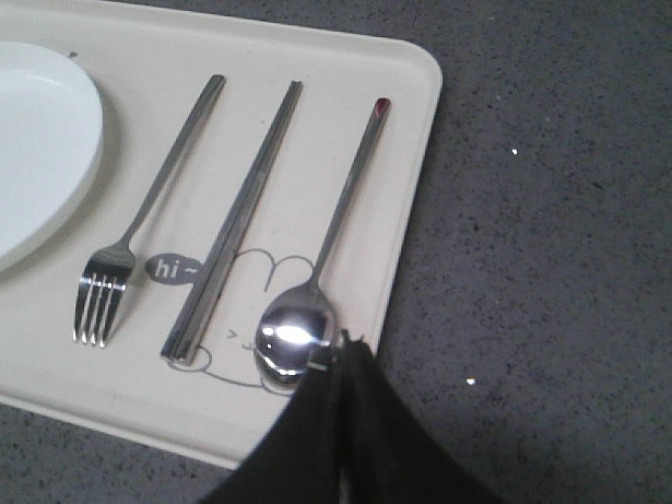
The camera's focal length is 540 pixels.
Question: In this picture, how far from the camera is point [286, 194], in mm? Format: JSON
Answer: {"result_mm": 301}

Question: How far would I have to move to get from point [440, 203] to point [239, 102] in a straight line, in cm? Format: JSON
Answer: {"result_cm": 14.3}

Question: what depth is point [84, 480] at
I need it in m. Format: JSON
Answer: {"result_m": 0.233}

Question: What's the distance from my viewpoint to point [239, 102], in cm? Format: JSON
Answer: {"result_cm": 33.7}

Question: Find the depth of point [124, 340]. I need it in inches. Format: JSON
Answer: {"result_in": 10.3}

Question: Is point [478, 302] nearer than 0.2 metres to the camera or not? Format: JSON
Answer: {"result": false}

